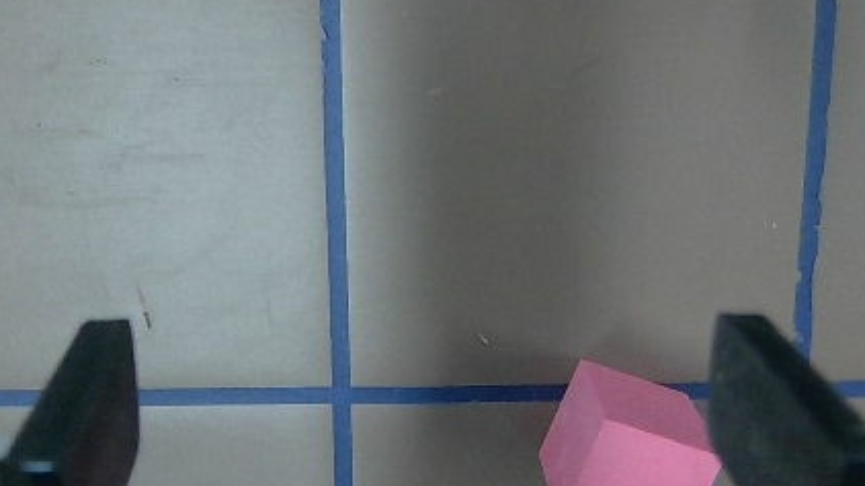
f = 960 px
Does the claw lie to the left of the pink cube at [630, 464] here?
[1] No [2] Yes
2
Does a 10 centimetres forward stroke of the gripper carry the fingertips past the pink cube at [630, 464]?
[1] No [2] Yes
1
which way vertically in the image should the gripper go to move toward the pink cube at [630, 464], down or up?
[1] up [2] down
2
